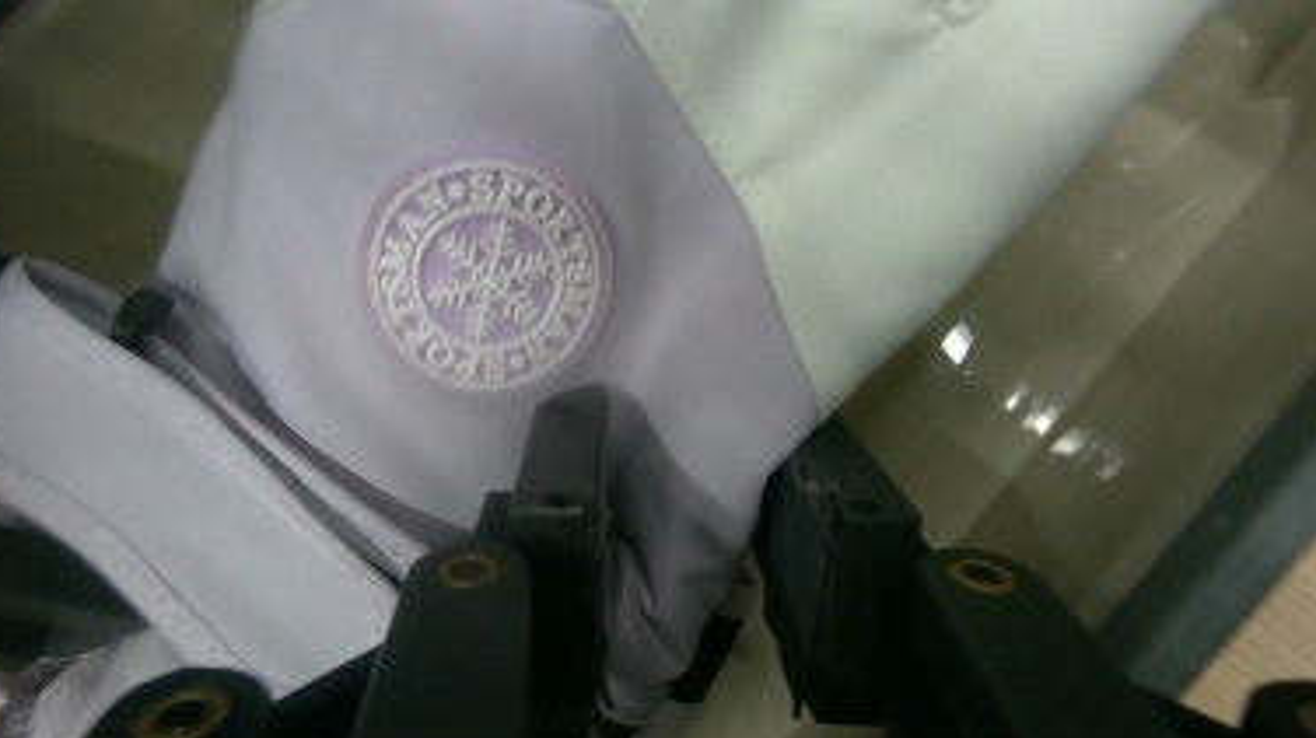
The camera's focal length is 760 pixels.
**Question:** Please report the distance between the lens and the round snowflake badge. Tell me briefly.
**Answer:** Roughly 3.3 in.

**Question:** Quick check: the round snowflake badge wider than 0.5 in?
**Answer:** yes

